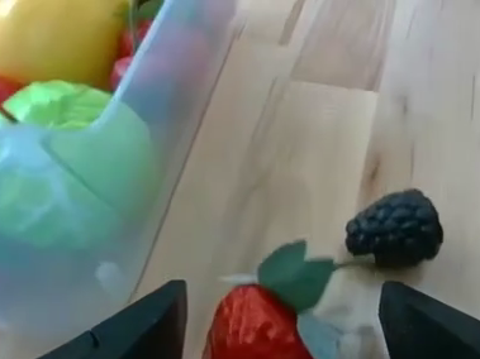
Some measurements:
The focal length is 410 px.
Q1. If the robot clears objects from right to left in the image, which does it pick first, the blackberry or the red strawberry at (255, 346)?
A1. the blackberry

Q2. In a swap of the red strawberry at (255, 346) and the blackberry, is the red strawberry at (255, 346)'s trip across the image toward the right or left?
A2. right

